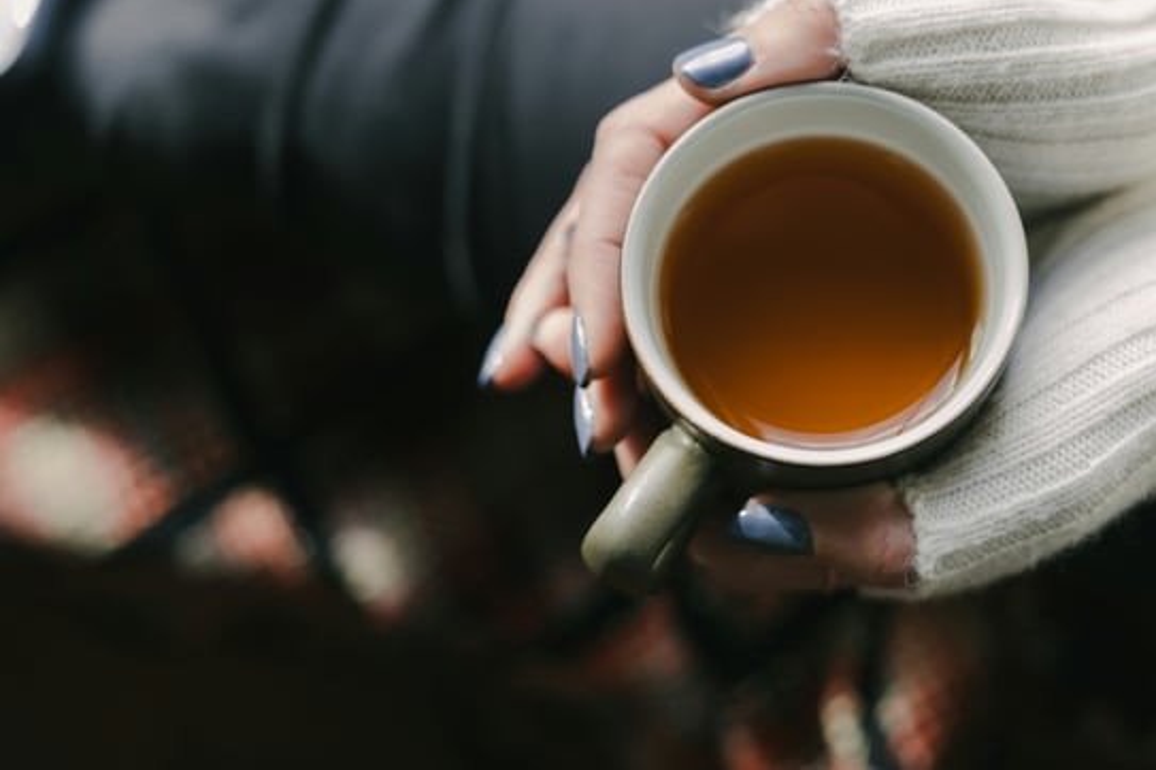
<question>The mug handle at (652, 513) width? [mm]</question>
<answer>18 mm</answer>
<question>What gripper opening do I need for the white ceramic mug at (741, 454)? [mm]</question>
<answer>84 mm</answer>
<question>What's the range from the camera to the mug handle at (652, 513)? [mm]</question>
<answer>419 mm</answer>
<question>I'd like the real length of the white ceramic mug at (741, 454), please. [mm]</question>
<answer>123 mm</answer>
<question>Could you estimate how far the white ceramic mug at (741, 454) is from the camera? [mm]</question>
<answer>422 mm</answer>
